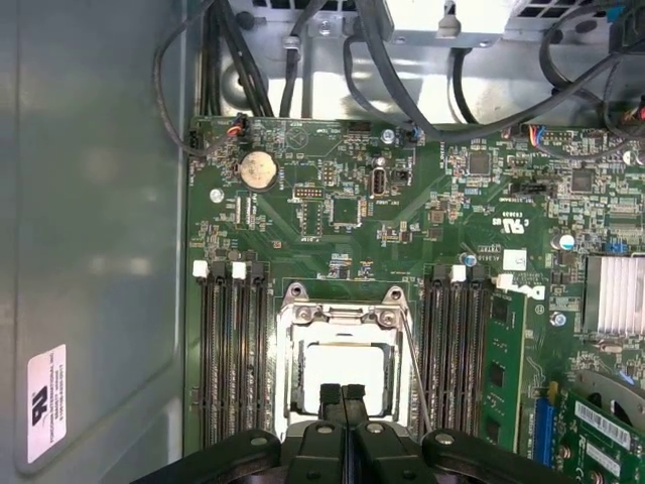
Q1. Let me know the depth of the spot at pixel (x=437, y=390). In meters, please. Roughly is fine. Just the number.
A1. 0.22

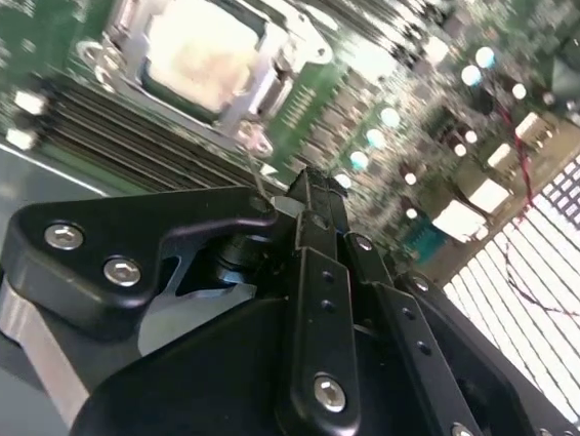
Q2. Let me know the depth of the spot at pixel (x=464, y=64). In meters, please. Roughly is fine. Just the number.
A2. 0.19

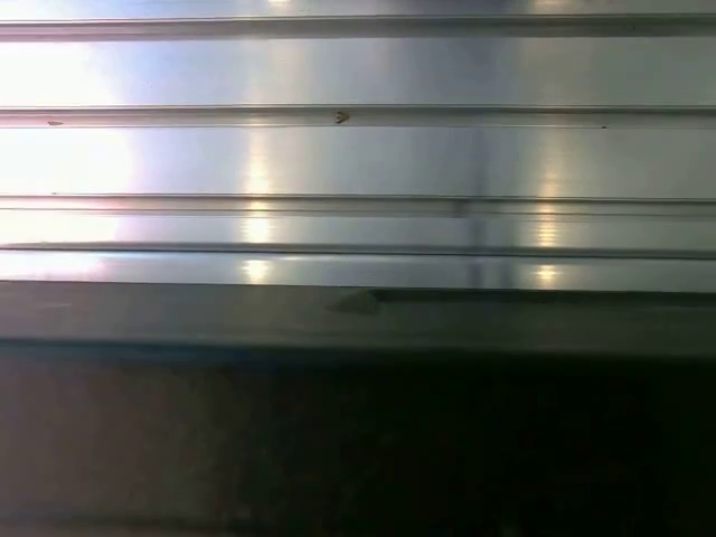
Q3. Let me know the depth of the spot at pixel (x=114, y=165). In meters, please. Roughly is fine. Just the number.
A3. 0.23

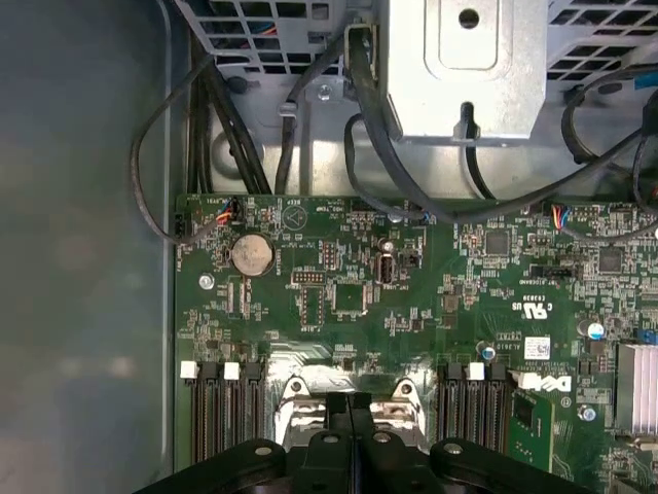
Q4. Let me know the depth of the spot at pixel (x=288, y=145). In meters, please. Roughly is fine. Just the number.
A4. 0.22

